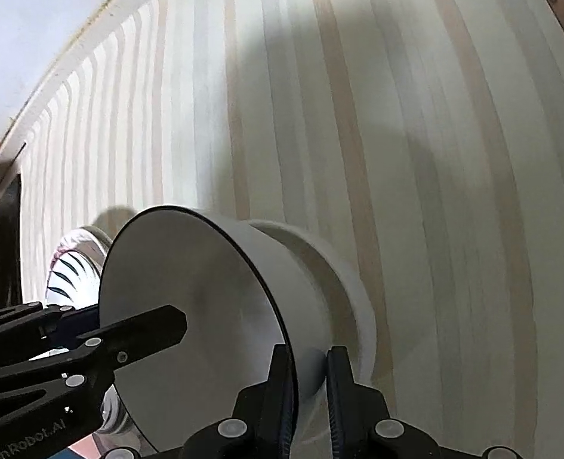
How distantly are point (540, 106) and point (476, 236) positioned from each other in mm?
82

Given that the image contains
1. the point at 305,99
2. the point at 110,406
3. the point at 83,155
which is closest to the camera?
the point at 305,99

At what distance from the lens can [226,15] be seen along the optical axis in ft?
0.94

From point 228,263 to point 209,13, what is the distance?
0.26 meters

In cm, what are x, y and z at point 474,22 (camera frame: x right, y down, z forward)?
(11.1, -12.8, 17.5)

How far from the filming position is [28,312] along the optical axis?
0.528 ft

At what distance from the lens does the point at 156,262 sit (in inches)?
6.44

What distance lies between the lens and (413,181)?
0.19m

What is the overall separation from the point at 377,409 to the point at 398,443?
0.01 m

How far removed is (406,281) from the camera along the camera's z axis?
0.19 m

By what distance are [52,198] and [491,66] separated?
1.763 ft

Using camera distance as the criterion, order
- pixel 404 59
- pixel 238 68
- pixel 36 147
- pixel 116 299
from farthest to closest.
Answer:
1. pixel 36 147
2. pixel 238 68
3. pixel 404 59
4. pixel 116 299

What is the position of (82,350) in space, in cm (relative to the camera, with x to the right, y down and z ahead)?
(-7.5, 4.3, 11.8)

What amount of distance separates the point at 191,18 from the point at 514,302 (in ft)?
1.16

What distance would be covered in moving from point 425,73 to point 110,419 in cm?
39.6

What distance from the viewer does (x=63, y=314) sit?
159mm

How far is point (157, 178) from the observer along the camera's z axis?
315mm

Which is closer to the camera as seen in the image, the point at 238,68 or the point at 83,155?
the point at 238,68

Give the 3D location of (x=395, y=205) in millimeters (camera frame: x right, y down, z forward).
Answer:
(63, -14, 199)

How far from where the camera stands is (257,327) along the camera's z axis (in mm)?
168

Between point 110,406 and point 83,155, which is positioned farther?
point 83,155

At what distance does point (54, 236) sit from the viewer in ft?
1.47
